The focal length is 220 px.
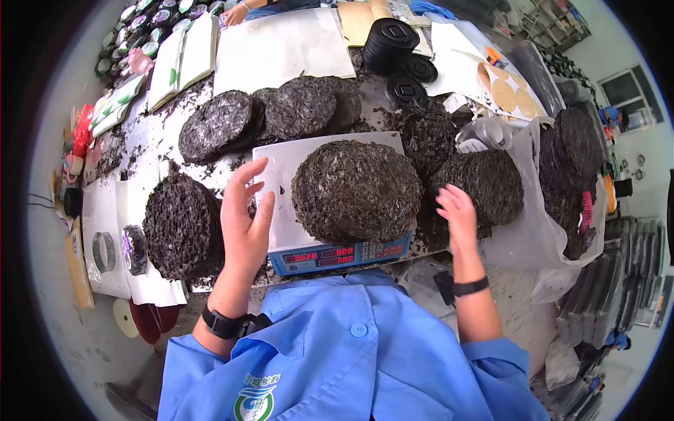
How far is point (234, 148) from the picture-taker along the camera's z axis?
0.545 meters

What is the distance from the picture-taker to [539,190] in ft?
1.438

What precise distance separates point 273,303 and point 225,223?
0.279 meters

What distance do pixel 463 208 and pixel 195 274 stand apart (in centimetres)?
56.7

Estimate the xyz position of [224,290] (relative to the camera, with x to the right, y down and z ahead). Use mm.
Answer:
(-163, 91, 218)

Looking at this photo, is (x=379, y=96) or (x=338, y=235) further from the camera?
(x=379, y=96)

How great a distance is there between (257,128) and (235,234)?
459 millimetres

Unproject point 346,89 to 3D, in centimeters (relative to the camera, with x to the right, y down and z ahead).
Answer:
(-3.3, -40.6, 60.2)

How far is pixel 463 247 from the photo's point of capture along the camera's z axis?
351mm

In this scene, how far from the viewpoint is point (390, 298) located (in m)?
0.319

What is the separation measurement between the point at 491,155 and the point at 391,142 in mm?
266

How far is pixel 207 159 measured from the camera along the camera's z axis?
533 mm

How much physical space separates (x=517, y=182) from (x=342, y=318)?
1.835 feet

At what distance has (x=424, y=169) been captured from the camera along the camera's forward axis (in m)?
0.641

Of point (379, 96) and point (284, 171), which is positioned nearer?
point (284, 171)

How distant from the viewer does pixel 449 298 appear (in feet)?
1.251

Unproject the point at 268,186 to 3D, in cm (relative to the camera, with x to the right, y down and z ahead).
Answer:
(-18.4, -6.3, 41.9)

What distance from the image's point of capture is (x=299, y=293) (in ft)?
1.378

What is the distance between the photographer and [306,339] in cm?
20.6

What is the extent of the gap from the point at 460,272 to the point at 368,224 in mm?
191
